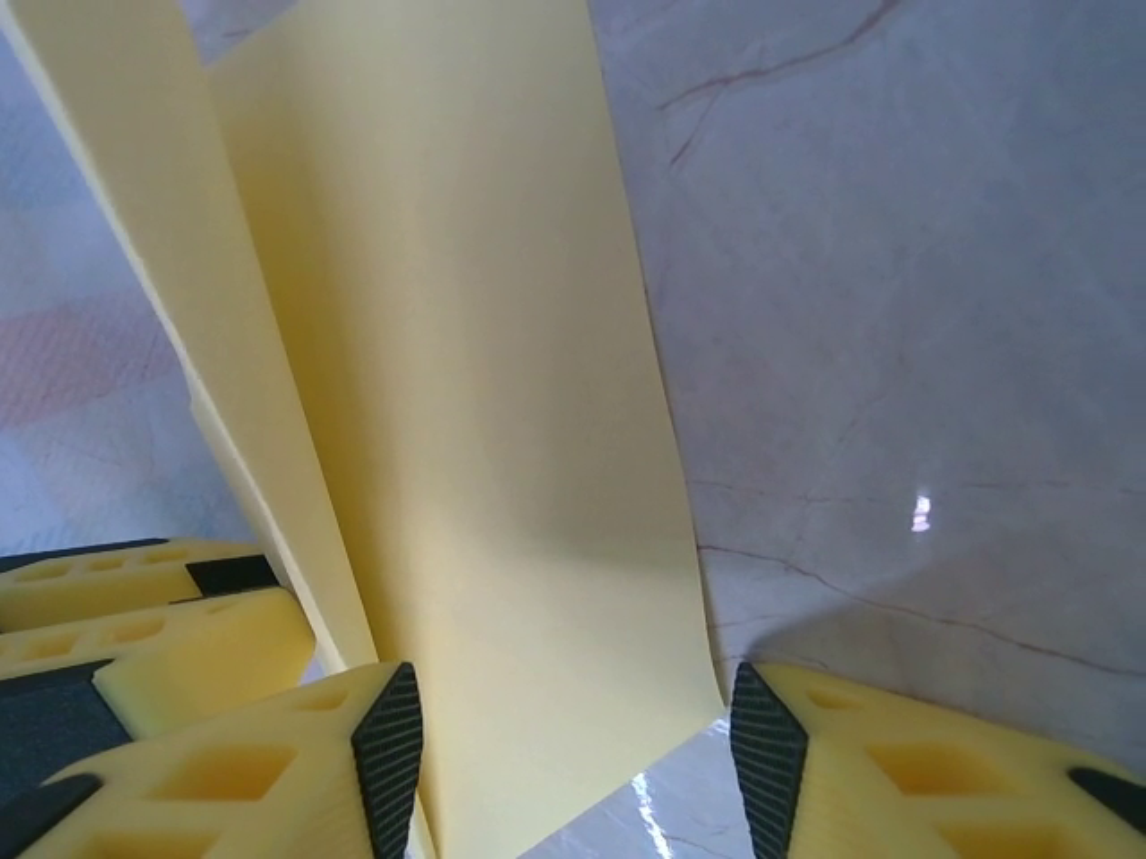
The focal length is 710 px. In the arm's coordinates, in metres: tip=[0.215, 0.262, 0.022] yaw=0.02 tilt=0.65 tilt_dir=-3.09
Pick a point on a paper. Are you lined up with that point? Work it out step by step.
Paper: pixel (419, 147)
Where the gripper would land if lowered straight down: (629, 639)
Offset right in the image ~ -0.032 m
Offset up in the image ~ 0.065 m
Image right, in the arm's axes = (cos(yaw), sin(yaw)) = (cos(0.02), sin(0.02)) = (1.000, 0.020)
Image up, in the arm's axes = (-sin(yaw), cos(yaw)) = (-0.020, 1.000)
Move = offset right * image right + offset up * image up = -0.032 * (1.000, 0.020) + 0.065 * (-0.020, 1.000) = (-0.033, 0.064) m
Target = tip + move = (0.215, 0.262) + (-0.033, 0.064) = (0.182, 0.326) m
Length of the move = sqrt((-0.033)**2 + 0.064**2) = 0.072 m
Lined up (within 0.02 m)? 0.072 >= 0.02, so no
